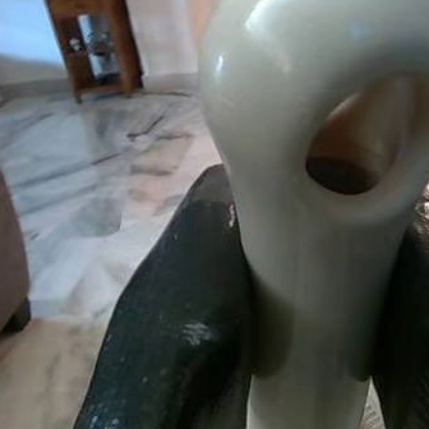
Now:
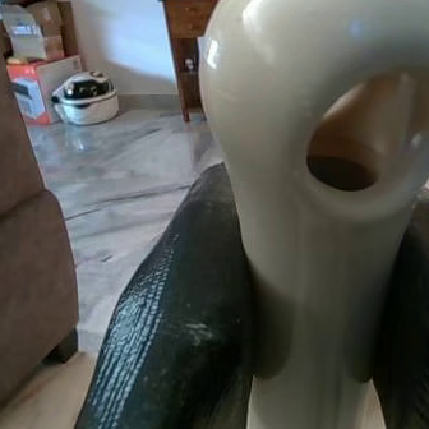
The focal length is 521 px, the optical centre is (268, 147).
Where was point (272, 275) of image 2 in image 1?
on the gripper
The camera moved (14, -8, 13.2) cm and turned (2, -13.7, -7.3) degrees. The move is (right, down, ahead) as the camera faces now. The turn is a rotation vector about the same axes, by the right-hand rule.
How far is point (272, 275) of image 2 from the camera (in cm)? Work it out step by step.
In image 1: it moves with the camera, so can't triangulate
Estimated depth ≈ 7.5 cm
